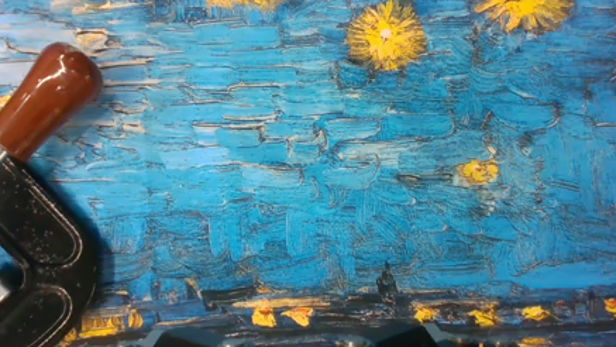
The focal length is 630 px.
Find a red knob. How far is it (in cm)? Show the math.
Pixel: (62, 82)
Opposite edges: (7, 150), (83, 56)
Apparent span = sqrt((83 - 7)^2 + (150 - 56)^2) = 121 px
Physical span: about 7.1 cm
Depth = focal length * physical span / apparent span = 630 * 7.1 / 121 = 37.0 cm
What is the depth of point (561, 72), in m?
0.423
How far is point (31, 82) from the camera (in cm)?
37.8
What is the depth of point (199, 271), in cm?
41.9
